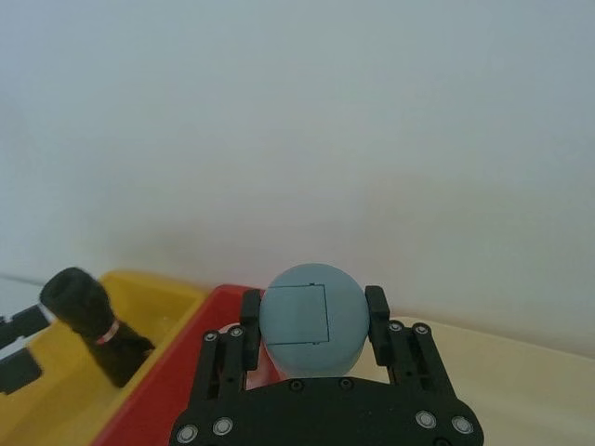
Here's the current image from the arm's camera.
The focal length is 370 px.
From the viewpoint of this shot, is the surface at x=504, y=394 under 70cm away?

Yes

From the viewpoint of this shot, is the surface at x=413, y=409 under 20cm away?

Yes

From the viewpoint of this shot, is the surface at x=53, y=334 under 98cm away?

Yes

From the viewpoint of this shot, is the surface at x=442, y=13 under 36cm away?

Yes

